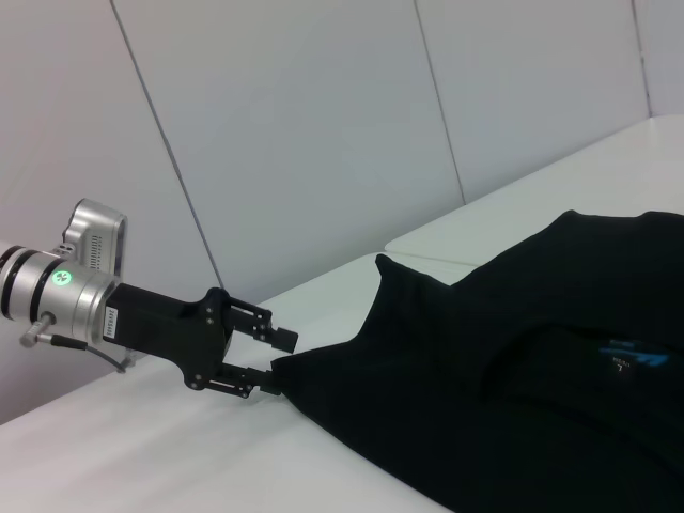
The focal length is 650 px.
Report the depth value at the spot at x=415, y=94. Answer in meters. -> about 0.938 meters
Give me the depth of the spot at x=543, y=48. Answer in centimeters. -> about 101.2 centimeters
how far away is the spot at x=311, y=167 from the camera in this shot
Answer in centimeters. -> about 89.3 centimeters
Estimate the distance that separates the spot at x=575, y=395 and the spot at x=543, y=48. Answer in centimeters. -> about 74.5 centimeters
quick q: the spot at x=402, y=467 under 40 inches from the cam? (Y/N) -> Y
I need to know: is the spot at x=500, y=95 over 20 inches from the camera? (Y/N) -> Y
